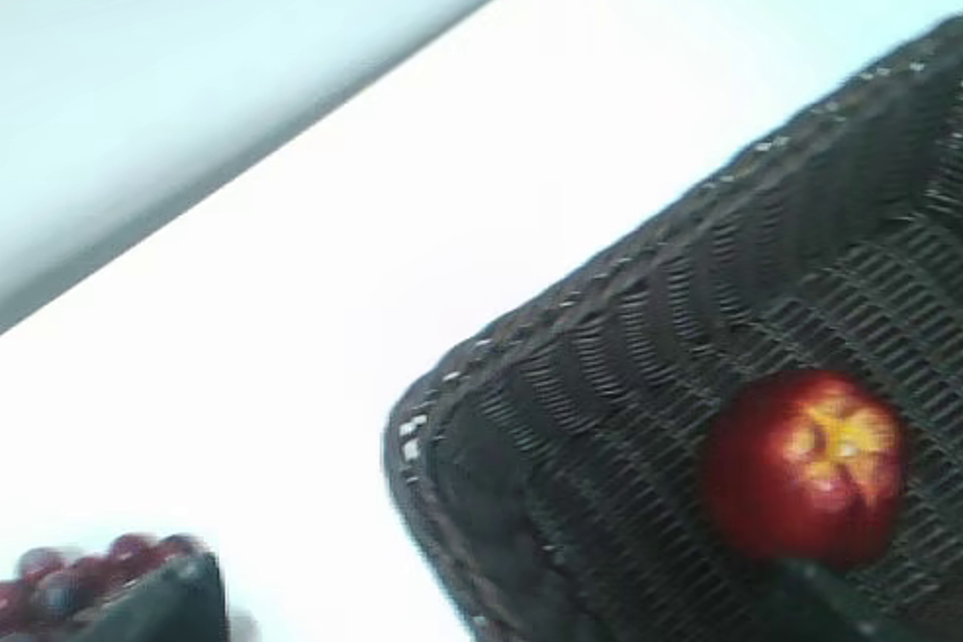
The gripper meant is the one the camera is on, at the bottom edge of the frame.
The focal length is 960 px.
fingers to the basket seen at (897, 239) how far around 12.6 inches
